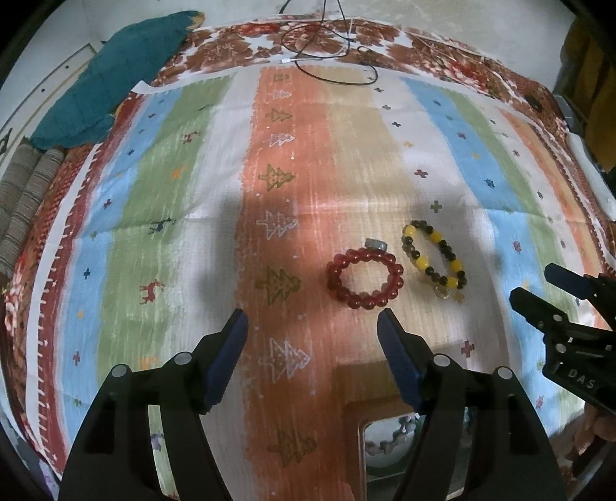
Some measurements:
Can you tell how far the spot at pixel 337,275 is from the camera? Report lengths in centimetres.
22.3 cm.

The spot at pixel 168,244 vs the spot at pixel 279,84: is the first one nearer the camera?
Yes.

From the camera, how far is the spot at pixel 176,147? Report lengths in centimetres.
29.1 cm.

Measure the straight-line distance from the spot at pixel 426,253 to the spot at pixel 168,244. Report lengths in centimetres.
28.3 cm.

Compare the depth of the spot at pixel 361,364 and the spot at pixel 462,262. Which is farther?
The spot at pixel 462,262.

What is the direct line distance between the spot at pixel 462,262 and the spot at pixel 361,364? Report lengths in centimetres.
16.3 cm.

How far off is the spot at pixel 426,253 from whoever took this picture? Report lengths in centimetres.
23.9 cm.

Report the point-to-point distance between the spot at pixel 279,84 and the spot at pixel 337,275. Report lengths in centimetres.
37.8 cm.

